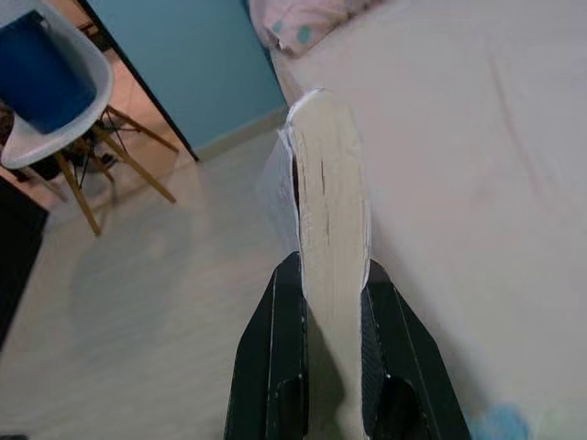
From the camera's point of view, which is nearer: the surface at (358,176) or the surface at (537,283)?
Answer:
surface at (358,176)
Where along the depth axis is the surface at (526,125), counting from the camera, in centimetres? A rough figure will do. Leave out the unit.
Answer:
56
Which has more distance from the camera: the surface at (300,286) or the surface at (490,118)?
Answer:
surface at (490,118)
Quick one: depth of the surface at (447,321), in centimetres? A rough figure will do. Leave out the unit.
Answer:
45
